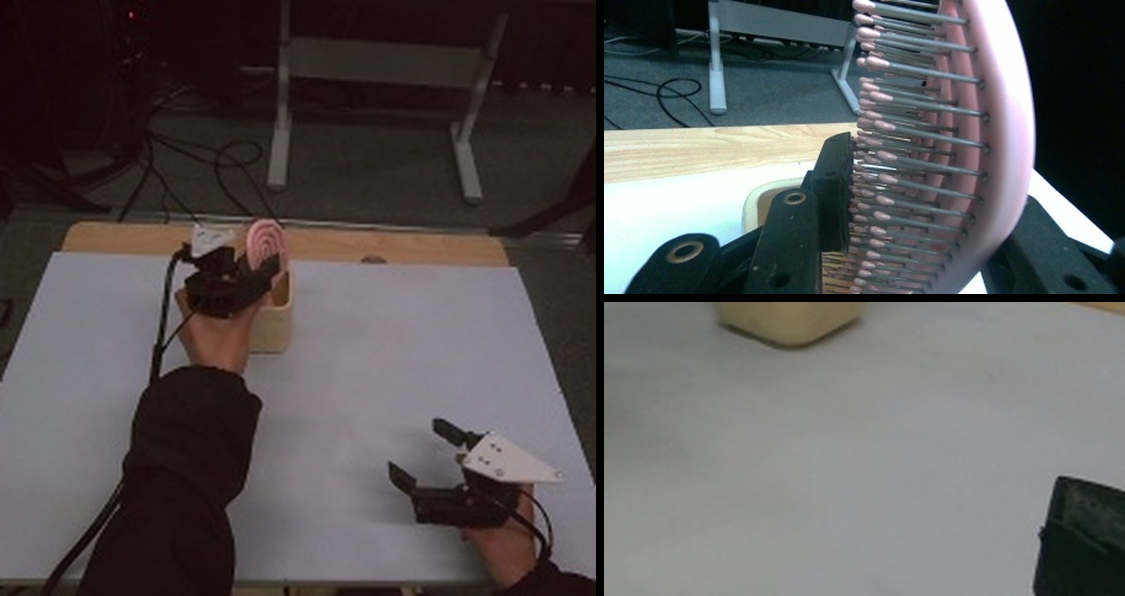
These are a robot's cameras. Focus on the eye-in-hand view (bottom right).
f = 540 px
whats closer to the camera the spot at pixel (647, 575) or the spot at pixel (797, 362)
spot at pixel (647, 575)
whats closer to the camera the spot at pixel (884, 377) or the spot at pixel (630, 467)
spot at pixel (630, 467)
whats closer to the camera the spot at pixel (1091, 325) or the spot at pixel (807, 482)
spot at pixel (807, 482)
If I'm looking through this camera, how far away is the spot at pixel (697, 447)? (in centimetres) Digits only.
24.5
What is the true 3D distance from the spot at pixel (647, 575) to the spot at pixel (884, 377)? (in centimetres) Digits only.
17.9
